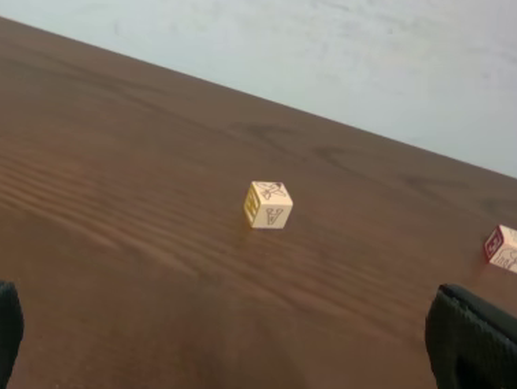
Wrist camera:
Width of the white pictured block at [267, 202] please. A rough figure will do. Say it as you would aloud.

forty millimetres

